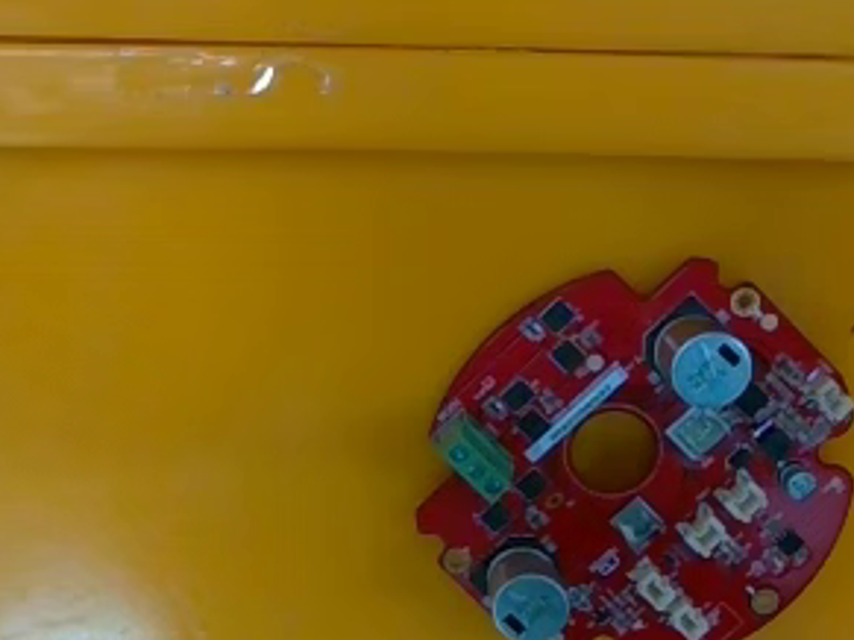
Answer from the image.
### Set the gripper width for the circuit board at (732, 494): how wide is it?
roughly 88 mm

### Of the two, the yellow bin and the circuit board at (732, 494), which is closest to the camera?
The yellow bin is closer.

